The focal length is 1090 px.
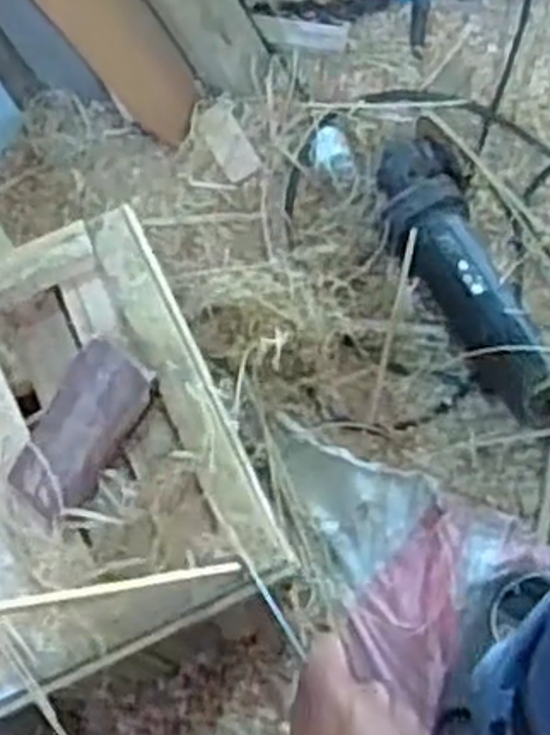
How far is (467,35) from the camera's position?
104.3 cm

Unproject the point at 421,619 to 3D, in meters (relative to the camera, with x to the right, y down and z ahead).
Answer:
(0.113, 0.193, 0.868)

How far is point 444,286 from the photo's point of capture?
916mm

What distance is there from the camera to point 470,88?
40.51 inches

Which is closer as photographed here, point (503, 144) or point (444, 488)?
point (444, 488)

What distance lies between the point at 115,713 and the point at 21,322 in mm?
335

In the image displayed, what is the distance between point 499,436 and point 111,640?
0.423m

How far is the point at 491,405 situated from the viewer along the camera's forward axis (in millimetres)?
931

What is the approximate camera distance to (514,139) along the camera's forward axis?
1.010m

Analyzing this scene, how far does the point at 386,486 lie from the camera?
899 millimetres

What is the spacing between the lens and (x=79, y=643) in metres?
0.608

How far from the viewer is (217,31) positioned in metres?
0.972

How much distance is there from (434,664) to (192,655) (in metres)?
0.187

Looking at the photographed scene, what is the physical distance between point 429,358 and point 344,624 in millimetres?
234

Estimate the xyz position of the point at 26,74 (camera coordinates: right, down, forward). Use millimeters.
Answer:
(-235, -277, 1004)

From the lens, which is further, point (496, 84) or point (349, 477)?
point (496, 84)

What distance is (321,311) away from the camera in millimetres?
881

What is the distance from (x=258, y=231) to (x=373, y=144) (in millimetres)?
141

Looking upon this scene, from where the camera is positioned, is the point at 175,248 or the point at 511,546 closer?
the point at 511,546

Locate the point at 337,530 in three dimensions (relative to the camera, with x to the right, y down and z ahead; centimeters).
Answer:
(5.0, 12.9, 89.5)

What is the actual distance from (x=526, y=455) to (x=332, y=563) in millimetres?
185
